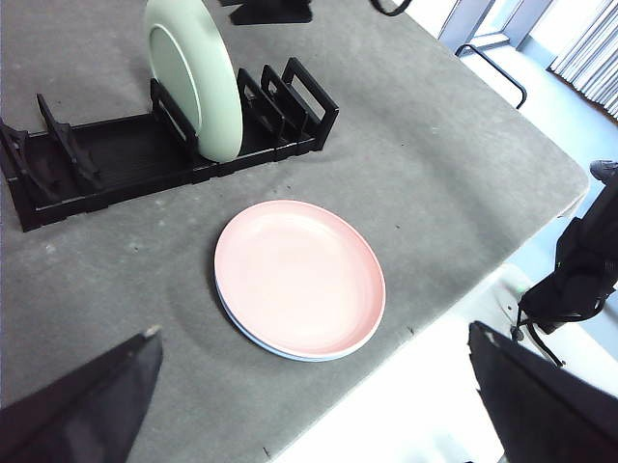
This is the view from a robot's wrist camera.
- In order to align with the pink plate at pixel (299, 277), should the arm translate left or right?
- Left
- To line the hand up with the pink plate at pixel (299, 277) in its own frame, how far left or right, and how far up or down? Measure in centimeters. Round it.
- 2 cm to the left, then 16 cm down
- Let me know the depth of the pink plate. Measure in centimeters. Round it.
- 52 cm
